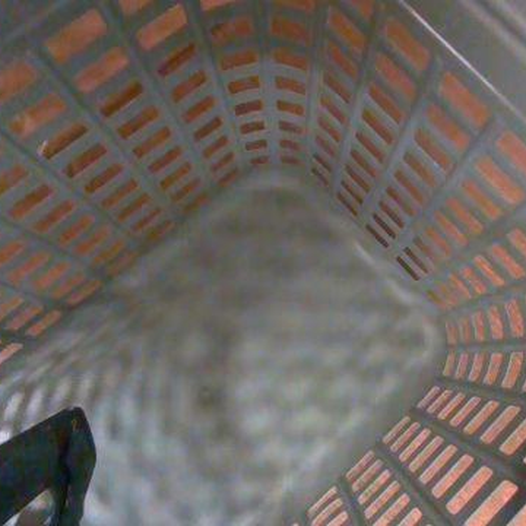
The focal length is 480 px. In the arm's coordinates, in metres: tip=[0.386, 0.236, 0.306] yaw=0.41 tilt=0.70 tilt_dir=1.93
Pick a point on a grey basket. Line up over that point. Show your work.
Grey basket: at (73, 122)
Where the gripper would land: (314, 393)
Offset right in the image ≈ -0.120 m
Offset up in the image ≈ 0.131 m
Image right, in the arm's axes = (cos(yaw), sin(yaw)) = (cos(0.41), sin(0.41)) = (0.917, 0.399)
Image up, in the arm's axes = (-sin(yaw), cos(yaw)) = (-0.399, 0.917)
Move = offset right · image right + offset up · image up = -0.120 · (0.917, 0.399) + 0.131 · (-0.399, 0.917) = (-0.162, 0.072) m
New position = tip + move = (0.386, 0.236) + (-0.162, 0.072) = (0.224, 0.308) m
Length of the move = √((-0.162)² + 0.072²) = 0.177 m
Lined up already (within 0.02 m)? 0.177 ≥ 0.02, so no
